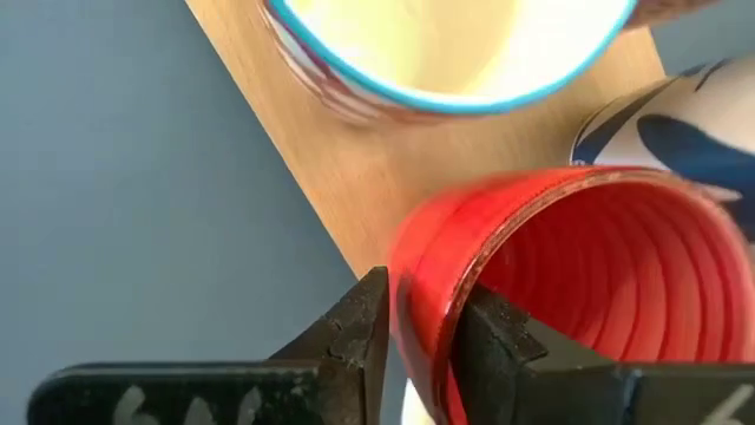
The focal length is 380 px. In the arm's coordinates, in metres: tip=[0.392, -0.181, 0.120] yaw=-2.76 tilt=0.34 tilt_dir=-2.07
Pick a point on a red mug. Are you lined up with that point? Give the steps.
Red mug: pixel (590, 272)
Where the gripper would land: (362, 236)
Error right in the image ~ 0.064 m
Error up in the image ~ -0.003 m
Image right, in the arm's axes = (cos(yaw), sin(yaw)) = (cos(-2.76), sin(-2.76)) = (-0.928, -0.372)
Image up, in the arm's axes = (-sin(yaw), cos(yaw)) = (0.372, -0.928)
Move = error right * image right + error up * image up = 0.064 * (-0.928, -0.372) + (-0.003) * (0.372, -0.928) = (-0.061, -0.021) m
New position = tip + move = (0.392, -0.181) + (-0.061, -0.021) = (0.331, -0.202) m
Length of the move = sqrt((-0.061)**2 + (-0.021)**2) = 0.065 m
Lined up (within 0.02 m)? 0.065 >= 0.02, so no
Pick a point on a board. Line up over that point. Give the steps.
Board: pixel (355, 177)
Where the gripper would land: (362, 236)
Error right in the image ~ -0.003 m
Error up in the image ~ 0.027 m
Image right, in the arm's axes = (cos(yaw), sin(yaw)) = (cos(-2.76), sin(-2.76)) = (-0.928, -0.372)
Image up, in the arm's axes = (-sin(yaw), cos(yaw)) = (0.372, -0.928)
Move = error right * image right + error up * image up = -0.003 * (-0.928, -0.372) + 0.027 * (0.372, -0.928) = (0.013, -0.024) m
New position = tip + move = (0.392, -0.181) + (0.013, -0.024) = (0.405, -0.205) m
Length of the move = sqrt(0.013**2 + (-0.024)**2) = 0.027 m
Lined up before the move (within 0.02 m)? 0.027 >= 0.02, so no
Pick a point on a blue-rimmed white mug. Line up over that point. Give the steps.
Blue-rimmed white mug: pixel (448, 48)
Where the gripper would land: (362, 236)
Error right in the image ~ 0.041 m
Error up in the image ~ 0.085 m
Image right, in the arm's axes = (cos(yaw), sin(yaw)) = (cos(-2.76), sin(-2.76)) = (-0.928, -0.372)
Image up, in the arm's axes = (-sin(yaw), cos(yaw)) = (0.372, -0.928)
Move = error right * image right + error up * image up = 0.041 * (-0.928, -0.372) + 0.085 * (0.372, -0.928) = (-0.006, -0.094) m
New position = tip + move = (0.392, -0.181) + (-0.006, -0.094) = (0.386, -0.275) m
Length of the move = sqrt((-0.006)**2 + (-0.094)**2) = 0.094 m
Lined up before the move (within 0.02 m)? 0.094 >= 0.02, so no
